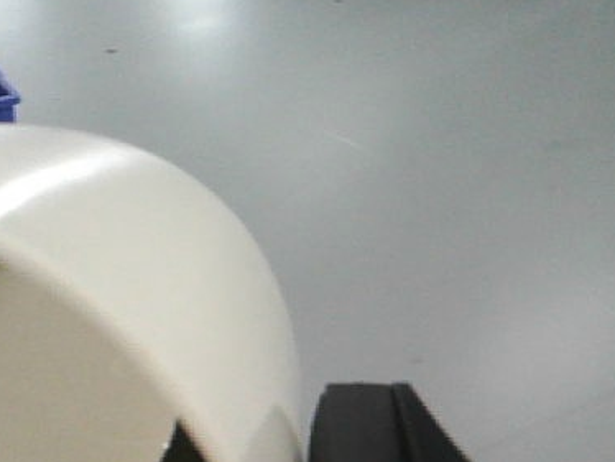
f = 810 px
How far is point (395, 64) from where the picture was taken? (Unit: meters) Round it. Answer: 2.2 metres.
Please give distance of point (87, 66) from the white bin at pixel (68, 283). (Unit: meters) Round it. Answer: 2.4 metres.
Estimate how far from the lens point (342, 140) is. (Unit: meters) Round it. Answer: 2.0 metres.
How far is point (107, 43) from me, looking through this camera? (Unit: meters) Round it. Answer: 2.4 metres.
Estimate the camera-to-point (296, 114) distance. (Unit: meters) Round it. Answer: 2.1 metres.
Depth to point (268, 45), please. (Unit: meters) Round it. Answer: 2.3 metres.
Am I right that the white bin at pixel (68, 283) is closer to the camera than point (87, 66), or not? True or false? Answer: True.
